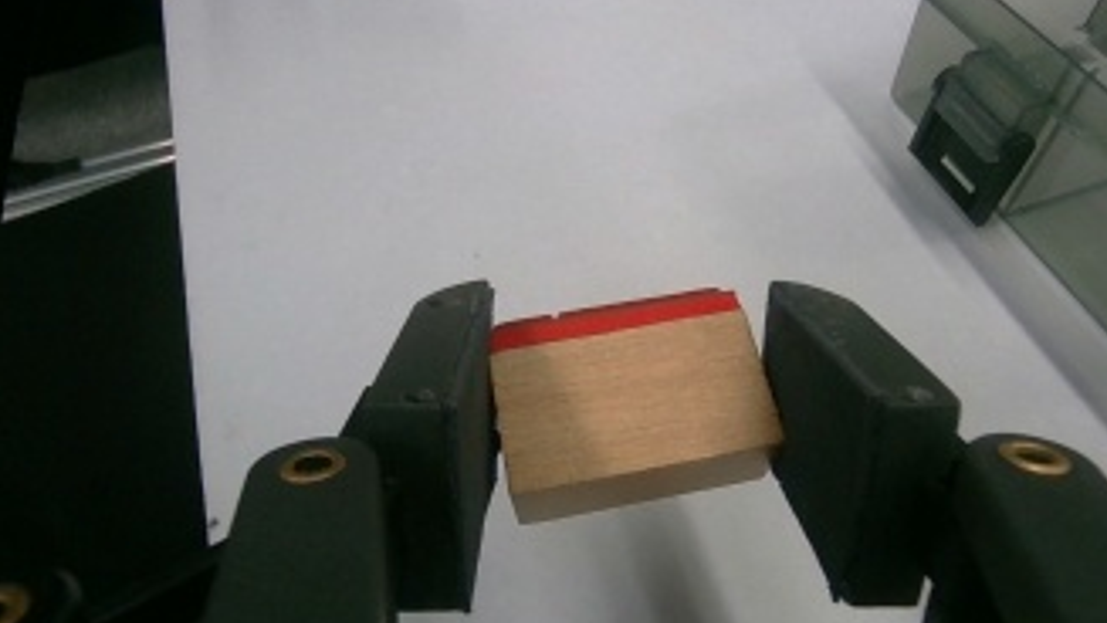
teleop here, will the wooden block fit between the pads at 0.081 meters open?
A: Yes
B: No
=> A: Yes
